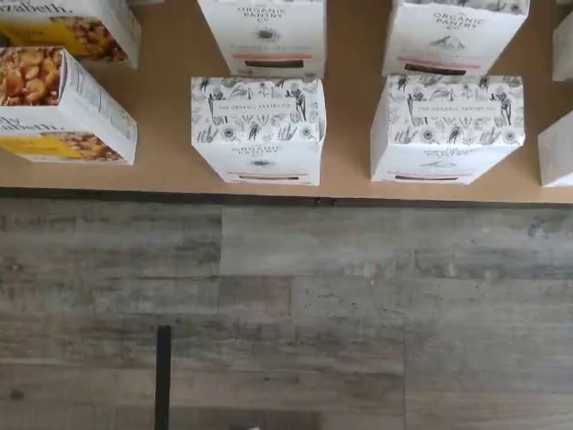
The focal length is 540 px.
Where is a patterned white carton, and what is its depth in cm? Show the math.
Pixel: (257, 130)
Edges: (192, 130), (325, 132)
Size in pixels = sqrt((325 - 192)^2 + (132 - 130)^2) = 133 px
Real size ≈ 12.3 cm
Distance from the camera = focal length * real size / size in pixels = 540 * 12.3 / 133 = 49.9 cm
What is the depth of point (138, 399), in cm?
71.6
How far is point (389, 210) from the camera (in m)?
0.736
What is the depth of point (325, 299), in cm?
72.1
